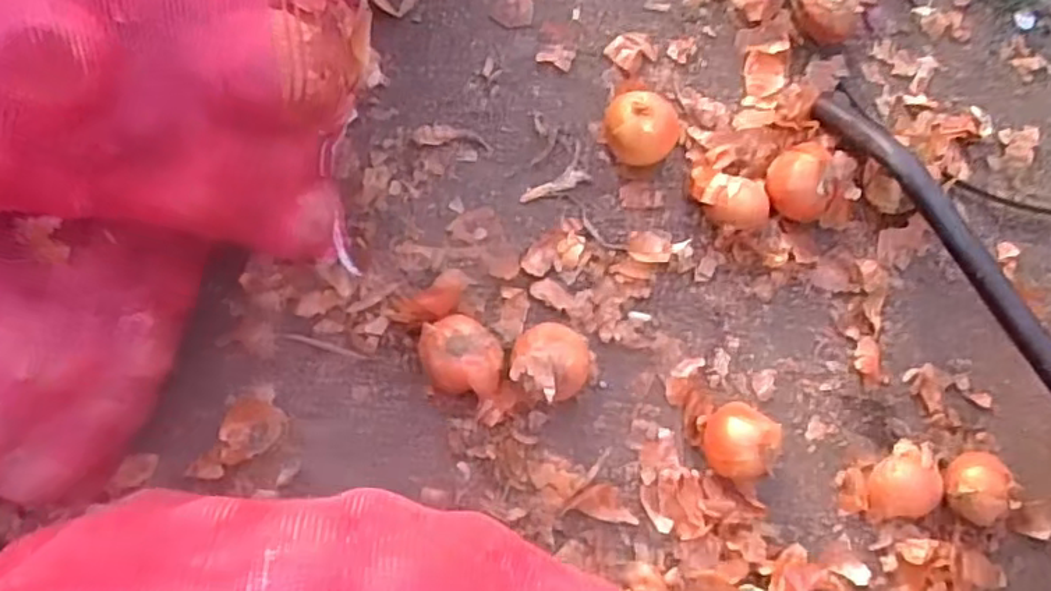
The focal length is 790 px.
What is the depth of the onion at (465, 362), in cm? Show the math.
Opposite edges: (417, 353), (504, 353)
Real span ≈ 9.4 cm
Span in the image = 504 - 417 = 87 px
Depth = focal length × real span / span in the image = 790 × 9.4 / 87 = 85.4 cm
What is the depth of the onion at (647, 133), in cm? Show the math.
Opposite edges: (603, 128), (683, 128)
Real span ≈ 9.2 cm
Span in the image = 683 - 603 = 80 px
Depth = focal length × real span / span in the image = 790 × 9.2 / 80 = 90.8 cm
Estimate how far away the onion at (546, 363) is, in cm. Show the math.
Opposite edges: (509, 363), (595, 363)
Real span ≈ 9.4 cm
Span in the image = 595 - 509 = 86 px
Depth = focal length × real span / span in the image = 790 × 9.4 / 86 = 86.3 cm
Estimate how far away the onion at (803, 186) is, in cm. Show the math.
Opposite edges: (801, 142), (801, 223)
Real span ≈ 9.3 cm
Span in the image = 223 - 142 = 81 px
Depth = focal length × real span / span in the image = 790 × 9.3 / 81 = 90.7 cm
